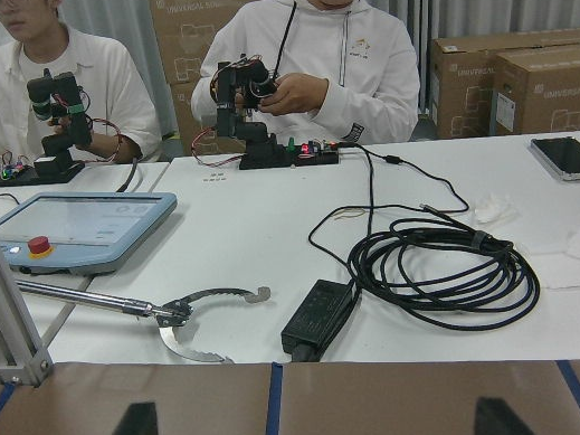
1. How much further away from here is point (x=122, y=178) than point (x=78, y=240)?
27.2 cm
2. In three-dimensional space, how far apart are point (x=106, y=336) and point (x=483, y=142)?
78.8 cm
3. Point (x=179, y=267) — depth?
75.1 cm
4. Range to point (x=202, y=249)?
78.9 cm
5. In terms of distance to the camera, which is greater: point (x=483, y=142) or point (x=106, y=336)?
point (x=483, y=142)
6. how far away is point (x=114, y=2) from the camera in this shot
306.4 cm
